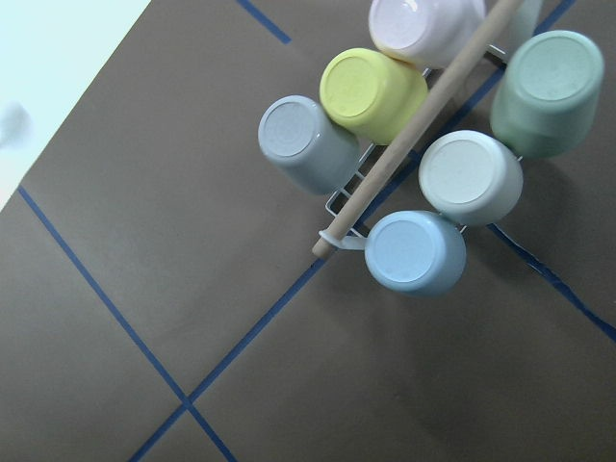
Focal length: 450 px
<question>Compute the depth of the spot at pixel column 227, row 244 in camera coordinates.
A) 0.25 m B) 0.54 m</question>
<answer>B</answer>
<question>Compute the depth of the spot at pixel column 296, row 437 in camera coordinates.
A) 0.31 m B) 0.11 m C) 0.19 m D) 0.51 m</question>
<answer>D</answer>
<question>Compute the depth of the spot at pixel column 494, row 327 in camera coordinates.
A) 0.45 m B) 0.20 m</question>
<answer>A</answer>
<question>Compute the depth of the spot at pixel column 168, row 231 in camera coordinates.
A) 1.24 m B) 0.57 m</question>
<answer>B</answer>
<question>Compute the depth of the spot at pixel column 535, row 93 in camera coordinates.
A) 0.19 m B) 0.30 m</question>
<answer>B</answer>
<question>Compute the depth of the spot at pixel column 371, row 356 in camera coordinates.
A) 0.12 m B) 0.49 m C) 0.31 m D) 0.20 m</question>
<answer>B</answer>
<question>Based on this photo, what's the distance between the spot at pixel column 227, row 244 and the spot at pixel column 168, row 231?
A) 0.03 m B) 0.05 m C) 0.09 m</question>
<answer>C</answer>
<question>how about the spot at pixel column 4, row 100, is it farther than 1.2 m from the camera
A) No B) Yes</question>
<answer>A</answer>
